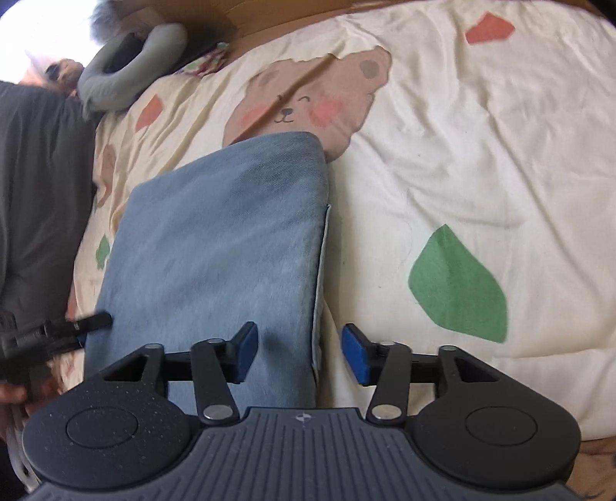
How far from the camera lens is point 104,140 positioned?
48.1cm

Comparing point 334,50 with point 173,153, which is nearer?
point 334,50

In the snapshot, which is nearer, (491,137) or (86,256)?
(491,137)

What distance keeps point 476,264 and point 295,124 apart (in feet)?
0.701

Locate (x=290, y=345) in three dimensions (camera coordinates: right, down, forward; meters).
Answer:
(-0.011, 0.047, 0.161)

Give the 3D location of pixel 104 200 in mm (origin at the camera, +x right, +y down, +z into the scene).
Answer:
(-423, -129, 478)

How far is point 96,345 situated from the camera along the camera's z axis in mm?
227

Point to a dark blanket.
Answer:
(34,192)

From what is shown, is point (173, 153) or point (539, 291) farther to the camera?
point (173, 153)

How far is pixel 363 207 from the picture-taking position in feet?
0.680

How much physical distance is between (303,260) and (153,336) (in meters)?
0.140

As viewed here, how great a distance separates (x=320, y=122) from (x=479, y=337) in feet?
0.746

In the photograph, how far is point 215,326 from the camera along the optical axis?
18.6 centimetres

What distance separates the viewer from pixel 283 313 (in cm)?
17.1

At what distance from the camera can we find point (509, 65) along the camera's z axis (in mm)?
167

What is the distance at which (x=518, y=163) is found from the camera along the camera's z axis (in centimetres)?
15.4

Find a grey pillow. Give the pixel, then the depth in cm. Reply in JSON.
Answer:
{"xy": [130, 77], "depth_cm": 39.6}

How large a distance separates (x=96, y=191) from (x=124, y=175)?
8.04 inches

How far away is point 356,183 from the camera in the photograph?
216mm
